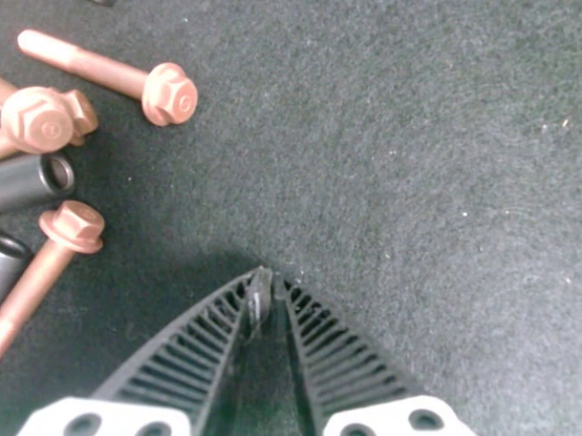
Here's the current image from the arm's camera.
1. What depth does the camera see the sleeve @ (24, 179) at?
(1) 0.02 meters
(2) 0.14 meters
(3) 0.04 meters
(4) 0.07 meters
(2)
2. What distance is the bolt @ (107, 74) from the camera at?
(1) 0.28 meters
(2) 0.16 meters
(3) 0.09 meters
(2)
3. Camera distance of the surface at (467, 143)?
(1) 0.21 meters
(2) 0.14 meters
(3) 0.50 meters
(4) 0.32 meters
(2)
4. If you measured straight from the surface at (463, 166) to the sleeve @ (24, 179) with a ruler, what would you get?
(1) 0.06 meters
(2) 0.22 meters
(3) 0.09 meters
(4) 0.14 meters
(4)
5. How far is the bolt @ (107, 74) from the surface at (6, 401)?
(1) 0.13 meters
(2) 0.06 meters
(1)
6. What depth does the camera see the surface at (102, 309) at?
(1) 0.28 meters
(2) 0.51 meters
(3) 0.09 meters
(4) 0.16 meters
(4)
